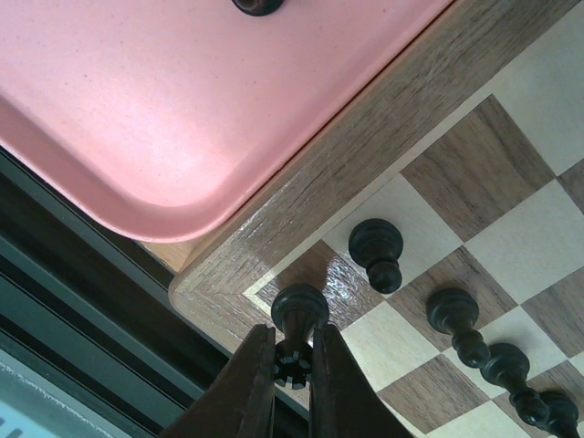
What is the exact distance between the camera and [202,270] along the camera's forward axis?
116 mm

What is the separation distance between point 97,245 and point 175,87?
0.091 meters

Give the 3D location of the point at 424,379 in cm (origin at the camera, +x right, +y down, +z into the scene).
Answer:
(4.8, 5.8, 12.9)

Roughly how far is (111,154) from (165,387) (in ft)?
0.385

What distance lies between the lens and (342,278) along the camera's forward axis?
0.375 ft

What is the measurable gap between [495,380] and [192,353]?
13.3 centimetres

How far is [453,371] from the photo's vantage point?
0.416ft

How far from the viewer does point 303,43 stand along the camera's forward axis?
0.352ft

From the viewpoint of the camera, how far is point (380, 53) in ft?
0.327

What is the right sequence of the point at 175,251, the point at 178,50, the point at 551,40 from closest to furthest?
the point at 551,40 → the point at 178,50 → the point at 175,251

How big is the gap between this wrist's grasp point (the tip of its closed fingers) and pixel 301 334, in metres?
0.003

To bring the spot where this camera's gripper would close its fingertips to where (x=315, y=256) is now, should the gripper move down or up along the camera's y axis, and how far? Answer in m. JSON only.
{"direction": "up", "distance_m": 0.022}

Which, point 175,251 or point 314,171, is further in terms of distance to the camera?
point 175,251

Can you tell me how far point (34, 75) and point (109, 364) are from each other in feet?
0.427

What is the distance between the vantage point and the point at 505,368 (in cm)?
11.4

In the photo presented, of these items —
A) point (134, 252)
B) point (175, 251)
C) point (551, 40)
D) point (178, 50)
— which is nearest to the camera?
point (551, 40)

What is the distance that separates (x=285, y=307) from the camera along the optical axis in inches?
4.28

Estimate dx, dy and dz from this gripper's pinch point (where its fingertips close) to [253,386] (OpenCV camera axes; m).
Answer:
(-0.008, -0.005, -0.033)

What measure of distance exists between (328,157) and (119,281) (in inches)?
4.89

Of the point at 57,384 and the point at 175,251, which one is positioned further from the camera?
the point at 57,384

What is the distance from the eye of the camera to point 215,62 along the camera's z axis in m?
0.111

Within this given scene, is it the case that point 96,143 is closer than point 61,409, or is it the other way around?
point 96,143

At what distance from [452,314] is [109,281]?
0.146 meters

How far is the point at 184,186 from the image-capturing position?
0.419 ft

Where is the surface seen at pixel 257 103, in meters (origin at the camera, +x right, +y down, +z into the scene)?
(-0.011, -0.037, 0.115)

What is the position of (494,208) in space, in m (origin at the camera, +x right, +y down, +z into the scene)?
(0.058, -0.003, 0.101)

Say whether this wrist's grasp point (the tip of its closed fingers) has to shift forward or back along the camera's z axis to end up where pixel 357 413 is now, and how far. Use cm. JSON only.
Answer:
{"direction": "back", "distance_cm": 4.1}
